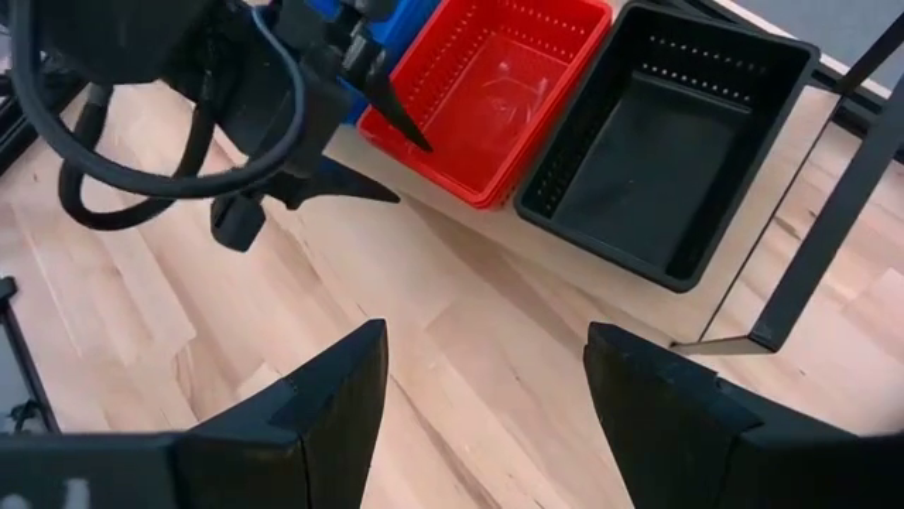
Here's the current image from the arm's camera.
To centre the black basket at x=636, y=184 in the shot, which way should the camera pan, left or right?
right
If the robot grabbed at the view's centre and missed the black basket at x=636, y=184, which way should the next attempt move, right or left?
right
